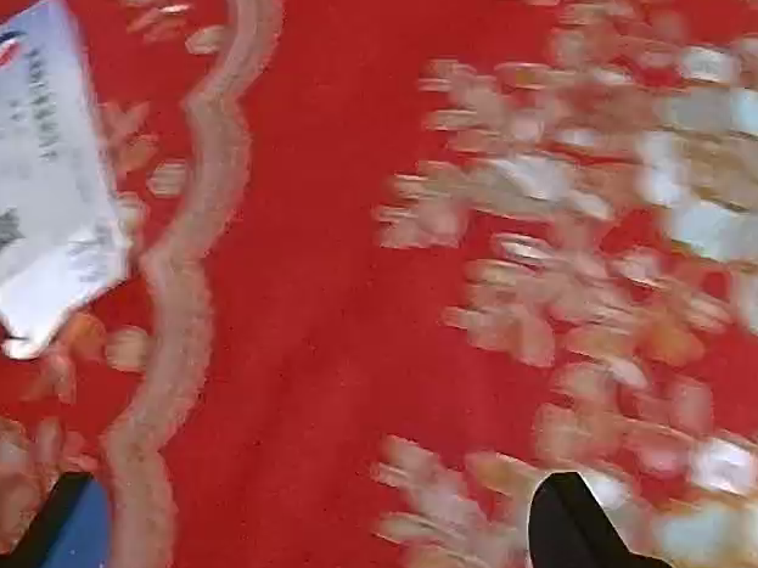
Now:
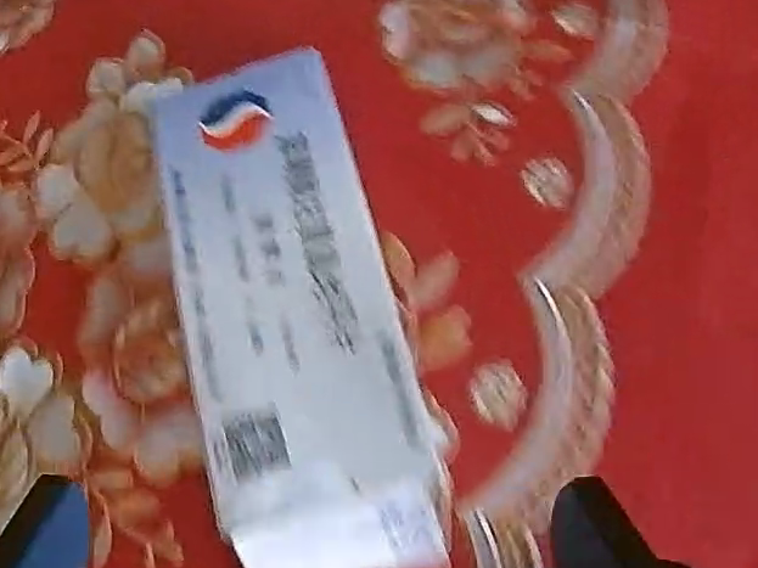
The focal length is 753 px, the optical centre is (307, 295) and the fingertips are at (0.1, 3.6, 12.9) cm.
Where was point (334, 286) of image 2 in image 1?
[49, 126]
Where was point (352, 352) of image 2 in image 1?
[55, 160]
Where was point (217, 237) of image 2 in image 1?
out of view
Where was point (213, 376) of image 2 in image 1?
out of view
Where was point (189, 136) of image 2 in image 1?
out of view
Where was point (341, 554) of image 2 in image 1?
[54, 294]
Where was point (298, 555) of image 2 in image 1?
[27, 299]
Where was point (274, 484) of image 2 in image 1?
[11, 253]
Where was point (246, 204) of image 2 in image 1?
[5, 96]
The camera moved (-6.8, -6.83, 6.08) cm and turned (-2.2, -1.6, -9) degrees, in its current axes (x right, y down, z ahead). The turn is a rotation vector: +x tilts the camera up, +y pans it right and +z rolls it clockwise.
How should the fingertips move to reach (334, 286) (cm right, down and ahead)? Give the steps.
Match in image 1: (49, 126)
Lens distortion: too large to triangulate
Depth by eye: about 15.3 cm
Right of the camera = (x - centre x) * depth / focal length = (334 - 307) * 15.3 / 753 = 0.5 cm
Down from the camera = (y - centre y) * depth / focal length = (286 - 295) * 15.3 / 753 = -0.2 cm
From the fingertips = (right, down, depth) - fingertips = (0.5, -0.2, 15.3) - (0.1, 3.6, 12.9) = (0.4, -3.8, 2.4) cm
Is that point where the fingertips would close? no
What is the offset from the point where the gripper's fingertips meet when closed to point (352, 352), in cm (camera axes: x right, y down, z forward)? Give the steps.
Match in image 1: (55, 160)
Lens distortion: small
With the camera's turn undone = (55, 160) rotated by (2.2, 1.6, 9) degrees = (102, 95)
Parallax in y = 95 - 352 = -257 px
Pixels from centre = 95 - 295 = -200 px
Depth = (focal length * move down - pixels from centre * move ahead) / parallax = (753 * (-6.83) - (-200) * 6.08) / (-257) = (-5142.99 - (-1216)) / (-257) = -3926.99 / (-257) = 15.3 cm
Right of the camera = (x - centre x) * depth / focal length = (352 - 307) * 15.3 / 753 = 0.9 cm
Down from the camera = (y - centre y) * depth / focal length = (352 - 295) * 15.3 / 753 = 1.2 cm
From the fingertips = (right, down, depth) - fingertips = (0.9, 1.2, 15.3) - (0.1, 3.6, 12.9) = (0.8, -2.4, 2.4) cm
Is that point where the fingertips would close? no
